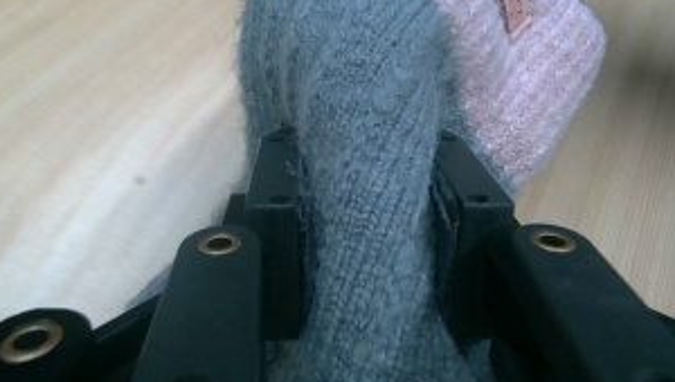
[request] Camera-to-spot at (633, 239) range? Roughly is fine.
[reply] roughly 23 centimetres
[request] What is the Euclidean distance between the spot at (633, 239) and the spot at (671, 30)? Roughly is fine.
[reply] roughly 19 centimetres
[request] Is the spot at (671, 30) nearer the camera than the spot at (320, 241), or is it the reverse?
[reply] the spot at (320, 241)
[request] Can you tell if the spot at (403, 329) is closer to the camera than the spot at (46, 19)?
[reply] yes
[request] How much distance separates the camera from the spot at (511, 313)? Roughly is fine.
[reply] roughly 7 centimetres
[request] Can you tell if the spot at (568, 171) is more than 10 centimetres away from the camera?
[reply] yes
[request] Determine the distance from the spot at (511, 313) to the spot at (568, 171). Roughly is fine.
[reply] roughly 20 centimetres
